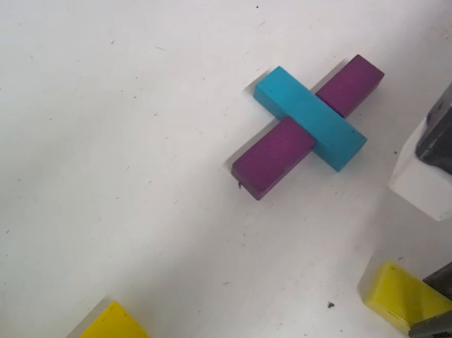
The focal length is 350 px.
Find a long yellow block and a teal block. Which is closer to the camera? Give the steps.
Long yellow block: pixel (400, 298), depth ≈ 20.8 cm
Teal block: pixel (284, 96), depth ≈ 26.8 cm
Depths: 20.8 < 26.8
Closer: long yellow block
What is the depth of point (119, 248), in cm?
22.7
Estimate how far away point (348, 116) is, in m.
0.281
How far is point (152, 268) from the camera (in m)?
0.223
